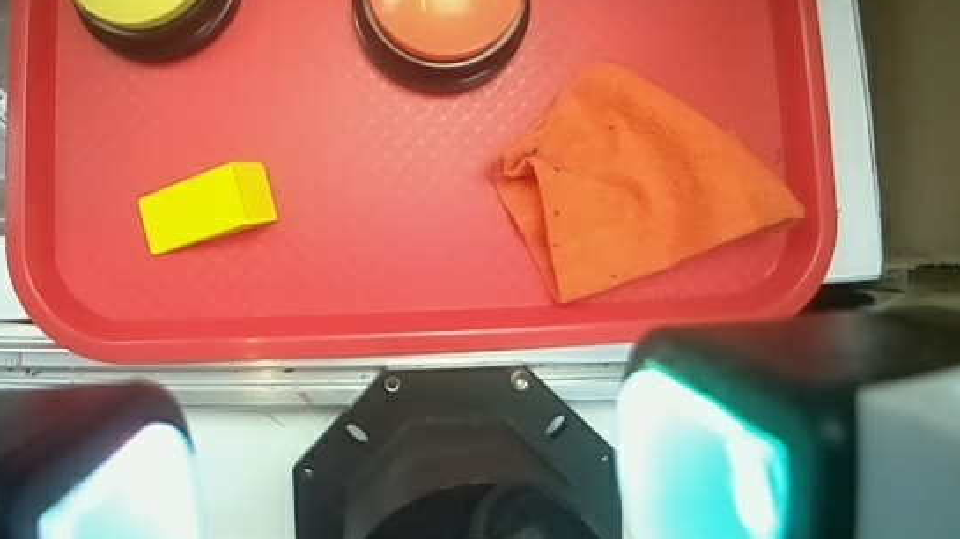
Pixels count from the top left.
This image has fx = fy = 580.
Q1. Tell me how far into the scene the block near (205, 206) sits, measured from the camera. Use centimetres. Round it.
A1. I'd estimate 27 centimetres.

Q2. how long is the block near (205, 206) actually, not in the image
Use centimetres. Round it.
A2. Approximately 6 centimetres.

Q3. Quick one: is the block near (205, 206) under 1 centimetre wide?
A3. No

